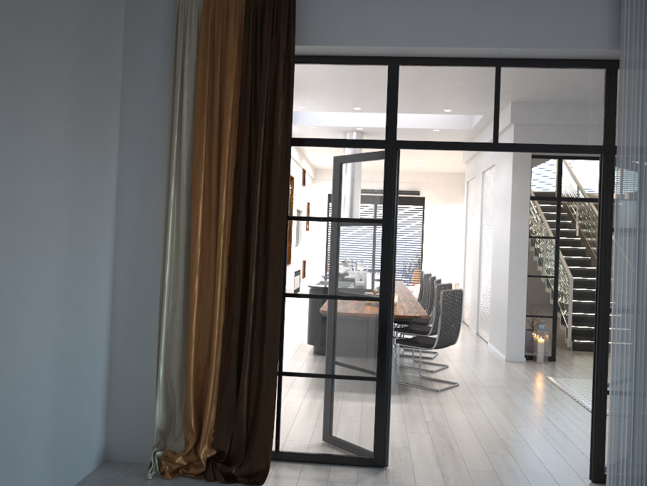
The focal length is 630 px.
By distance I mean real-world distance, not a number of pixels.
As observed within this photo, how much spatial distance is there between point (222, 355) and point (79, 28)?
81.9 inches

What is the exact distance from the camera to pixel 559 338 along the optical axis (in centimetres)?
1044

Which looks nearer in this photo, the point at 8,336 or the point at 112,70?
the point at 8,336

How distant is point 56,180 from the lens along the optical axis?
330cm

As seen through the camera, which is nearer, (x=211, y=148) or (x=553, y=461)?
(x=211, y=148)

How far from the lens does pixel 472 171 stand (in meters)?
11.5

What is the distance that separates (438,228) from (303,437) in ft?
42.1

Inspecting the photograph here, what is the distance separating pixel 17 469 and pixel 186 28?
2721mm

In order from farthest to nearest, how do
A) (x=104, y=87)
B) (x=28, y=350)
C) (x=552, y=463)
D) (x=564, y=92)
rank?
(x=552, y=463), (x=564, y=92), (x=104, y=87), (x=28, y=350)

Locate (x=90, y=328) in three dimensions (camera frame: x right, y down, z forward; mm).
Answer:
(-1399, 511, 3792)

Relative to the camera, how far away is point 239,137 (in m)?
3.94

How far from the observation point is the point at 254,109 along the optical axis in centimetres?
395

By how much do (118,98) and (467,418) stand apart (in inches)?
149

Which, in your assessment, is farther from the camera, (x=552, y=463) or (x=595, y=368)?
(x=552, y=463)

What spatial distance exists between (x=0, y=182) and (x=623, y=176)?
3.40 meters

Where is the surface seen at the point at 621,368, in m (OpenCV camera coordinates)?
(1.78, 0.75, 3.81)

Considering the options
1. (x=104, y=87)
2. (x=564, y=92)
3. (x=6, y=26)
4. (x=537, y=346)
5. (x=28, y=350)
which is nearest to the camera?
(x=6, y=26)

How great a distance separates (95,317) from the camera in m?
3.84

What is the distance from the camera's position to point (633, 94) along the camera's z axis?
380cm

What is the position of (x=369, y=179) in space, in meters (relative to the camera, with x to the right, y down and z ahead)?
(0.31, -0.42, 4.17)

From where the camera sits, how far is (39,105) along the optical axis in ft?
10.2

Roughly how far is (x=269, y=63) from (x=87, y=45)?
107cm

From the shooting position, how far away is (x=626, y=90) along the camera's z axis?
3792 millimetres
